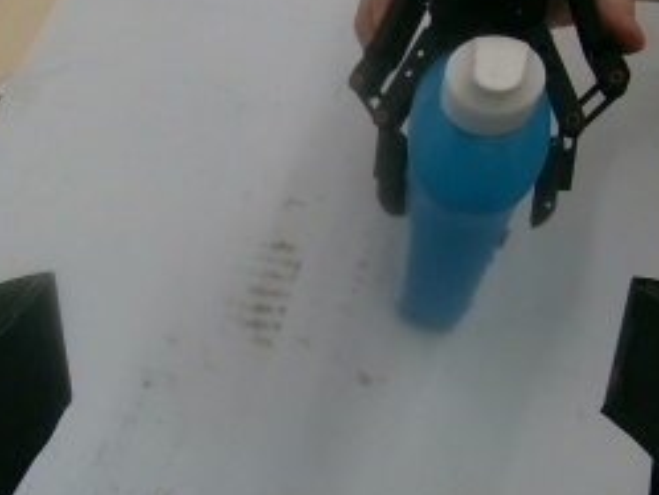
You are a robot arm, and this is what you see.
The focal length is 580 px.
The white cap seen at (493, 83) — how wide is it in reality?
3.2 centimetres
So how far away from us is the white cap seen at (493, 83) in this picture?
18.1 centimetres
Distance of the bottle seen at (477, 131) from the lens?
19.7 centimetres
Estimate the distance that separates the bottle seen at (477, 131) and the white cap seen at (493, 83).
1.9 centimetres
